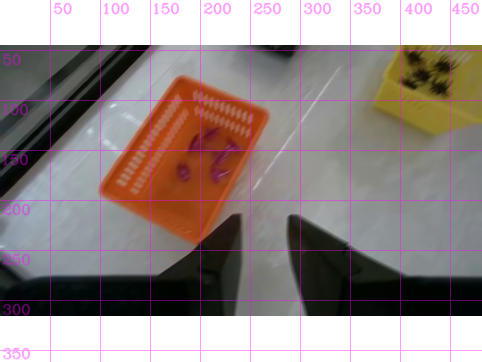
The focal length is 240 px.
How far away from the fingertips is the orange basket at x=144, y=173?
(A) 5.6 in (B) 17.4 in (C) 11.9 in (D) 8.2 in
D
